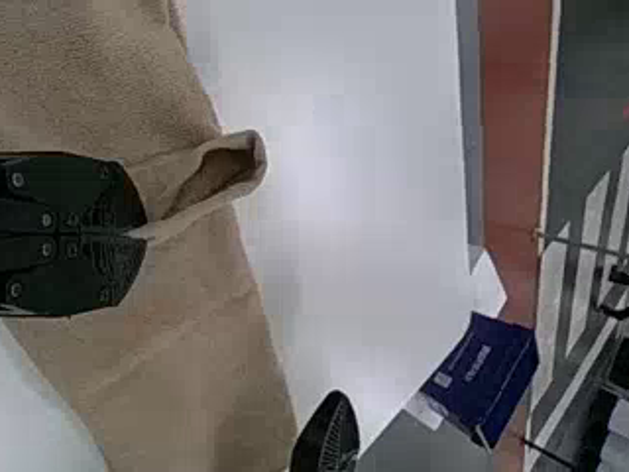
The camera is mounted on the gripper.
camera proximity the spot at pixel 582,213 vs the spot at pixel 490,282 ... spot at pixel 490,282
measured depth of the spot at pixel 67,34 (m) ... 0.23
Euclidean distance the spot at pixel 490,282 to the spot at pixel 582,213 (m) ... 2.20
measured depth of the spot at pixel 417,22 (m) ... 0.44
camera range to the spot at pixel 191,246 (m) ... 0.31
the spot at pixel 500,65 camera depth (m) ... 2.41
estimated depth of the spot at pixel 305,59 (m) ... 0.35
